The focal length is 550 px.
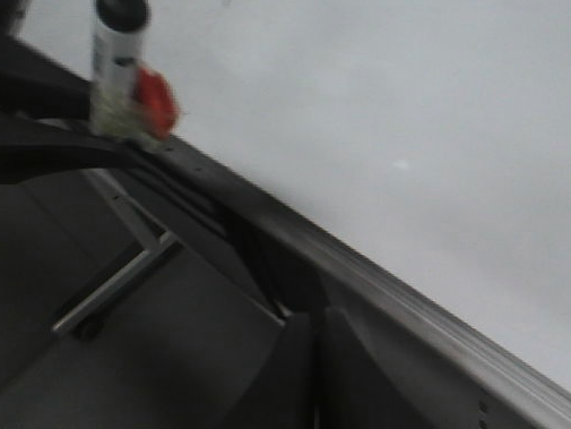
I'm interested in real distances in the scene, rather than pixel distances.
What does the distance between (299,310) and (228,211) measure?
0.516 ft

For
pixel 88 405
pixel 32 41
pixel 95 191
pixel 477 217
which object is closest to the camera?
pixel 477 217

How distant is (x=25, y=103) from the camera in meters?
0.250

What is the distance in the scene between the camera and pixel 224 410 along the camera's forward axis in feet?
0.255

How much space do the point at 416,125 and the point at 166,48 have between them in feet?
0.648

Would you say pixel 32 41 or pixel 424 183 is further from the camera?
pixel 32 41

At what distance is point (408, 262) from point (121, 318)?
4.144 feet

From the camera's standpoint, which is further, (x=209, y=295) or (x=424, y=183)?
(x=209, y=295)

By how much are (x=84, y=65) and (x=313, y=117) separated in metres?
0.242

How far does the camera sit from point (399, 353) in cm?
29.6

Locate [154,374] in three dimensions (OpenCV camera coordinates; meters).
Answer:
(-0.298, 0.364, 1.301)

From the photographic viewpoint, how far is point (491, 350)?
0.229 metres

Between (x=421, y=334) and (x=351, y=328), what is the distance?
0.498 ft

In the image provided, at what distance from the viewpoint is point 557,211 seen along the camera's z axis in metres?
0.214

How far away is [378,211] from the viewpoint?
269 mm

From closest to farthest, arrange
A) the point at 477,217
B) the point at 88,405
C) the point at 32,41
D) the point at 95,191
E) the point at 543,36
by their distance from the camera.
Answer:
the point at 543,36
the point at 477,217
the point at 32,41
the point at 95,191
the point at 88,405

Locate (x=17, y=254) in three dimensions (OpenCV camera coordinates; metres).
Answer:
(-0.565, 0.083, 1.221)

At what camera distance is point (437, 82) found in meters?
0.245

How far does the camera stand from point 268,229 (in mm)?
309

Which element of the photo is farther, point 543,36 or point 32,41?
point 32,41

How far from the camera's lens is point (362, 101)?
0.273 m

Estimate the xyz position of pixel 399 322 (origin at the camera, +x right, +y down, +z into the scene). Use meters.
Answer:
(0.052, 0.049, 0.251)

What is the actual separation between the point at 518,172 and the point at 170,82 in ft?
0.784
